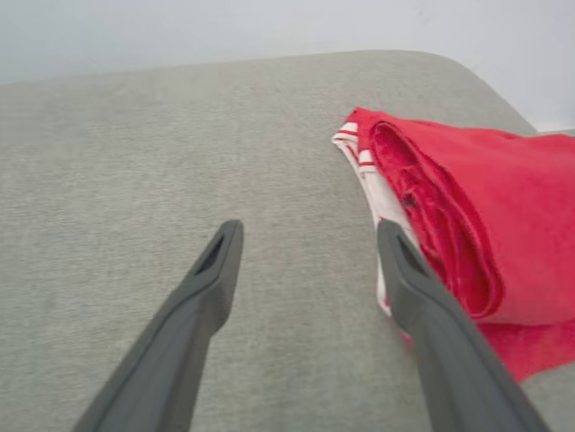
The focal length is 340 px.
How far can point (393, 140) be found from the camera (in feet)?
0.66

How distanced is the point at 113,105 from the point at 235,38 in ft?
0.95

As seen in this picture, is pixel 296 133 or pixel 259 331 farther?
pixel 296 133

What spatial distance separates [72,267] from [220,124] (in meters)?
0.15

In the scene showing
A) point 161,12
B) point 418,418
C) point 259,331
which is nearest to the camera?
point 418,418

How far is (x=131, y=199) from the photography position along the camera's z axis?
0.22 meters

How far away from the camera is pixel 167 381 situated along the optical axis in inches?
2.45

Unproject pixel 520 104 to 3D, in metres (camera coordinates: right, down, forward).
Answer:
(0.479, -0.229, 0.652)

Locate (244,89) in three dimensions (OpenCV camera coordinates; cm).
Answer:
(-4.0, -11.9, 31.3)

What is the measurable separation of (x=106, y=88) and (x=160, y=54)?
236 millimetres

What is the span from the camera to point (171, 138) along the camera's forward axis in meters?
0.26

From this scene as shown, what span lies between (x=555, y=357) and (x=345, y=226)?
4.76 inches

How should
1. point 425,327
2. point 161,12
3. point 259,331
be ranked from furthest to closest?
point 161,12 → point 259,331 → point 425,327

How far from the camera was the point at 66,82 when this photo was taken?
34.9 cm

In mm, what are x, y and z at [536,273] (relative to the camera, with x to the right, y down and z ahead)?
(102, 23, 130)

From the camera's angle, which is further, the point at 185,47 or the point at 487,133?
the point at 185,47

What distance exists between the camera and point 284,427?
0.454ft

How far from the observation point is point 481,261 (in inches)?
5.07

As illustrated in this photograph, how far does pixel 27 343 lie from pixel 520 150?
0.946 feet

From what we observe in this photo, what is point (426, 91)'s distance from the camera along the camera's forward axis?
0.31 meters

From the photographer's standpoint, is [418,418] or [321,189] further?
[321,189]

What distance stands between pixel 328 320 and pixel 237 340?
4.4 cm

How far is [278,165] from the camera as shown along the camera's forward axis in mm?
235
